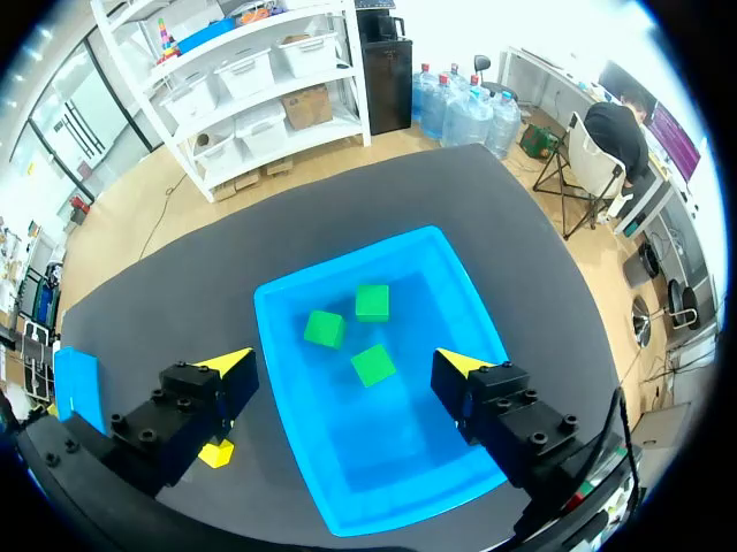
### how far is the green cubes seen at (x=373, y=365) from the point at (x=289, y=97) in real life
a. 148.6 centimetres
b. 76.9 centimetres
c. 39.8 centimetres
a

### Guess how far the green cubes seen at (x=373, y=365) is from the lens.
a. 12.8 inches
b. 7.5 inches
b

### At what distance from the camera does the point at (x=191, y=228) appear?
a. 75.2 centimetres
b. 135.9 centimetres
b

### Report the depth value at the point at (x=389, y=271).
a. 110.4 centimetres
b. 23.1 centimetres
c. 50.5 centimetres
b

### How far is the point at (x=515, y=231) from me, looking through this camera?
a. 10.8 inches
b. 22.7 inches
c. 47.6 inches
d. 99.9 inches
a

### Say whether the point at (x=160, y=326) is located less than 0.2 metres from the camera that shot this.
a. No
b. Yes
a

